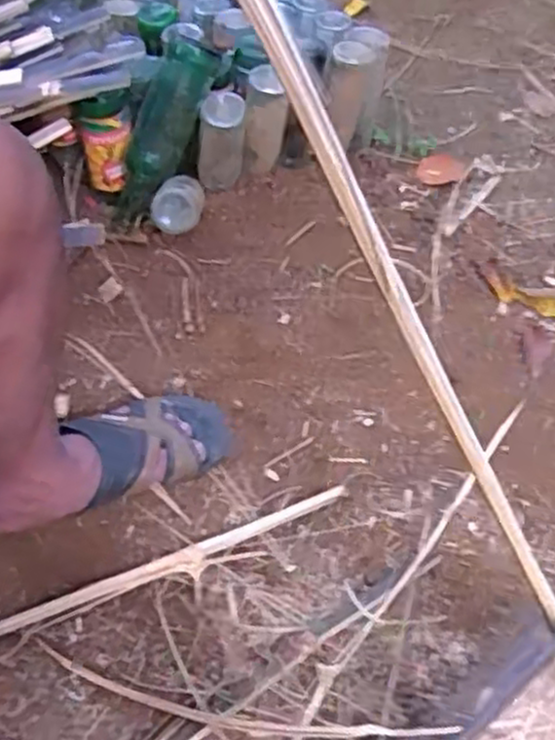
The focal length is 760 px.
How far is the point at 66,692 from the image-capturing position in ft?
2.428

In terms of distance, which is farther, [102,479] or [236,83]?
[236,83]

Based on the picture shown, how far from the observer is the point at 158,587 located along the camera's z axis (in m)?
0.791

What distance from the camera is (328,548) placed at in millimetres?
827

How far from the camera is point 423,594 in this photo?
0.807m

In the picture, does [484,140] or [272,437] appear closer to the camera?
[272,437]

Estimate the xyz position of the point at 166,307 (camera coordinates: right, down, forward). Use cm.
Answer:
(-14.2, -8.2, 96.3)

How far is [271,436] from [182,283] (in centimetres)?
24.0

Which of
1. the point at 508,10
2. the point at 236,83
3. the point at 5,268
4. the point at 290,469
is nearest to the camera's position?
the point at 5,268

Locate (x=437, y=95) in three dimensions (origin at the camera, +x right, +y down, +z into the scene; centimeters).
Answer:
(28.2, -48.2, 129.8)

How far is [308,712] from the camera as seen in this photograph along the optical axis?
0.734m

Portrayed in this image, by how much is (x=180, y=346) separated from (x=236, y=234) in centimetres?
19.3

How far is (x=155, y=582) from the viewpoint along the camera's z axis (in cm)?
79.2

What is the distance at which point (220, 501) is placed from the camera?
2.766 ft

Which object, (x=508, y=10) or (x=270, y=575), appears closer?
(x=270, y=575)

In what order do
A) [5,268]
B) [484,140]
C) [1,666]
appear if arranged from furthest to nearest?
[484,140] → [1,666] → [5,268]

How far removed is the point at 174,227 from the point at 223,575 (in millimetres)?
397

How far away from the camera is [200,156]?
100.0 centimetres

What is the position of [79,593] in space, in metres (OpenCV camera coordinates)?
(-0.198, 0.220, 0.777)

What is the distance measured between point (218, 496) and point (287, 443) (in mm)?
100

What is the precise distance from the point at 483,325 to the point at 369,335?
14.8 cm

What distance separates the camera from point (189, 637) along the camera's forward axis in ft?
2.541

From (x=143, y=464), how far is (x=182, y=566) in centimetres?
10.9
